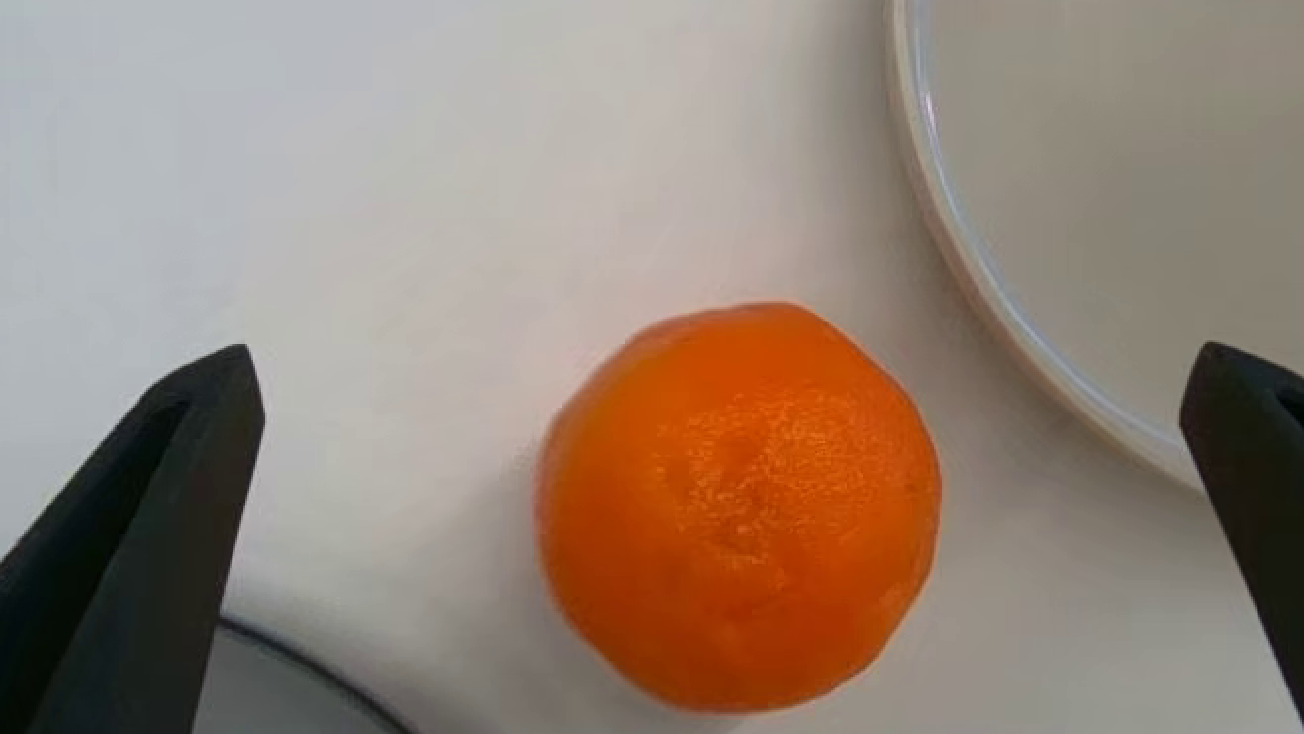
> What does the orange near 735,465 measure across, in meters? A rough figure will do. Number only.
0.07
